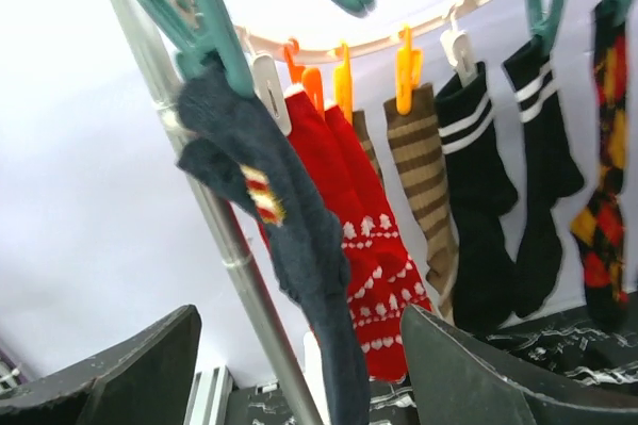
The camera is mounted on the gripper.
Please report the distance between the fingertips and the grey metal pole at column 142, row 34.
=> From the fingertips, the distance to the grey metal pole at column 142, row 34 comes to 20.0 cm.
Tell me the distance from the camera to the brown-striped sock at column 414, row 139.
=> Relative to the camera, the brown-striped sock at column 414, row 139 sits at a depth of 39.2 cm.
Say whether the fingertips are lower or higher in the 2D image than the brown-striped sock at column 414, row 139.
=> In the 2D image, the fingertips appear lower than the brown-striped sock at column 414, row 139.
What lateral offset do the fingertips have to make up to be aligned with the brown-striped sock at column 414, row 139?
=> The TCP must translate sideways to align with the brown-striped sock at column 414, row 139, by 11.0 cm to the right.
